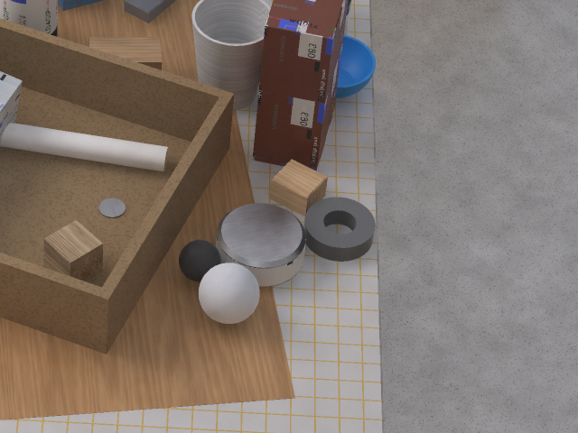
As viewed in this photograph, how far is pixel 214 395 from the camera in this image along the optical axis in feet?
6.747

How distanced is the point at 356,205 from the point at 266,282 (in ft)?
0.436

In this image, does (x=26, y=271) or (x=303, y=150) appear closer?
(x=26, y=271)

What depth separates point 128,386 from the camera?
6.746 feet

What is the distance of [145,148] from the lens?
2.232m

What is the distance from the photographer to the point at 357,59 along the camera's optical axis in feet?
7.767

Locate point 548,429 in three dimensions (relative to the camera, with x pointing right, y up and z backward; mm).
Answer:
(374, -308, -3278)

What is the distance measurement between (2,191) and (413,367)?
124.5 centimetres

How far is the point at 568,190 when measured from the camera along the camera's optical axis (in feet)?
11.892

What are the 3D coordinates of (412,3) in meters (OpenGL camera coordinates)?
(0.212, 0.368, -3.917)

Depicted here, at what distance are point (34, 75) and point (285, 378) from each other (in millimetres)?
445

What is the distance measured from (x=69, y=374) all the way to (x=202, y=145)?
0.268m

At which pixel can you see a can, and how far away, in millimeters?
[263,242], 2146 millimeters

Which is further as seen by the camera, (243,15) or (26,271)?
(243,15)

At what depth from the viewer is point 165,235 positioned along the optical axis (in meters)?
2.150

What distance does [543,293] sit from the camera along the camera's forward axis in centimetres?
346.4

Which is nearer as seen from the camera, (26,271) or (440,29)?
(26,271)

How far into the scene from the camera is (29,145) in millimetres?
2237
